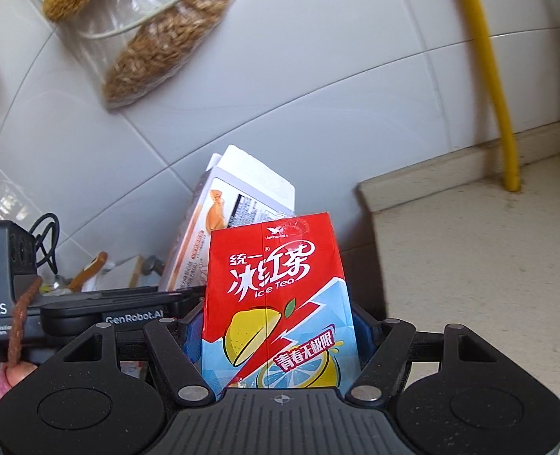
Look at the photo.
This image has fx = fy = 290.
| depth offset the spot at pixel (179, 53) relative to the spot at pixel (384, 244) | -103 millimetres. |
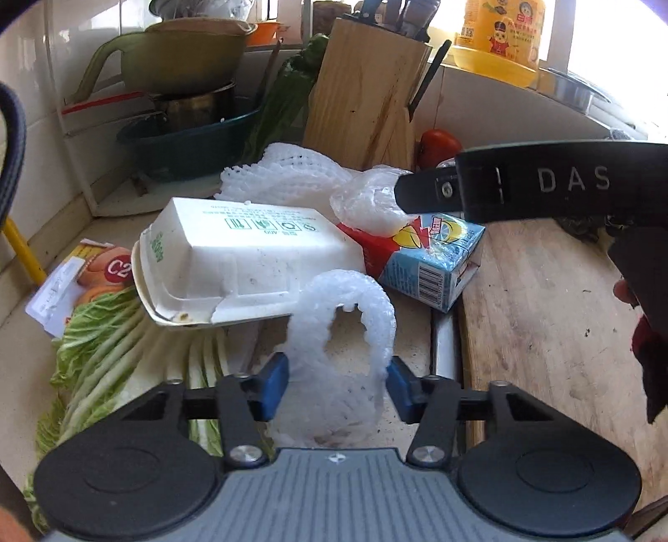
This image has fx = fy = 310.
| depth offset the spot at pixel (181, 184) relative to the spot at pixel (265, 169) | 100 millimetres. |
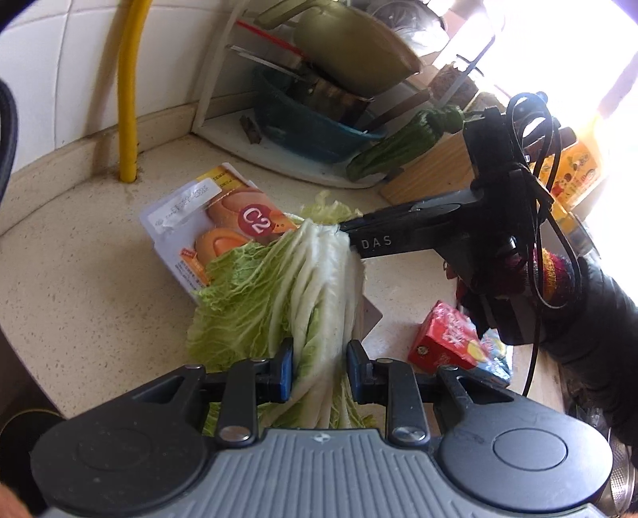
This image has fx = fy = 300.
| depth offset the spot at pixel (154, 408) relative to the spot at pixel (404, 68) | -229 millimetres. |
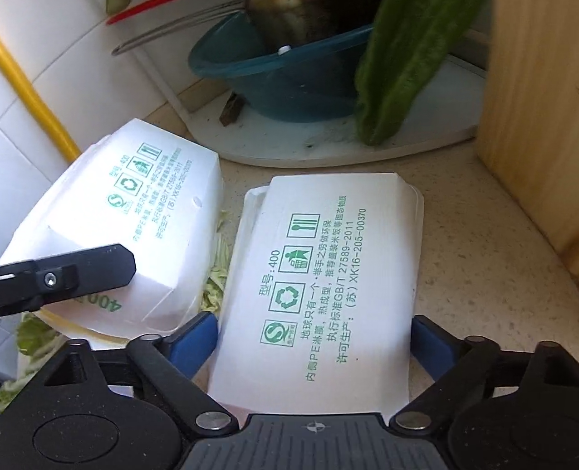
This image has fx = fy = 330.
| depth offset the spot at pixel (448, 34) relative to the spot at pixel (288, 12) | -78 millimetres. |
